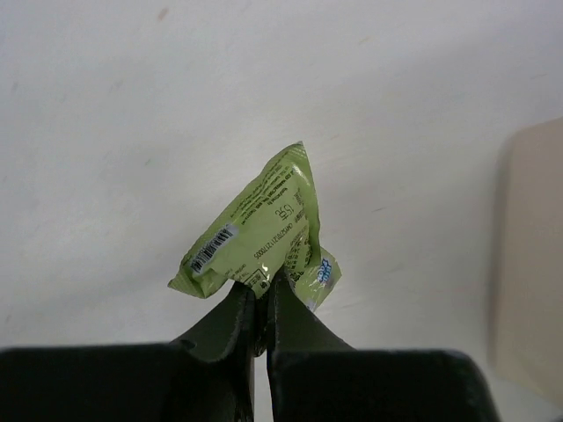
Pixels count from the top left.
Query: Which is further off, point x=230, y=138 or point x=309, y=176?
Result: Point x=230, y=138
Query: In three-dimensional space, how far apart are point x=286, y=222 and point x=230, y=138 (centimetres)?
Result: 16.4 cm
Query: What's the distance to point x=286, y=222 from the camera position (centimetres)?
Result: 11.9 cm
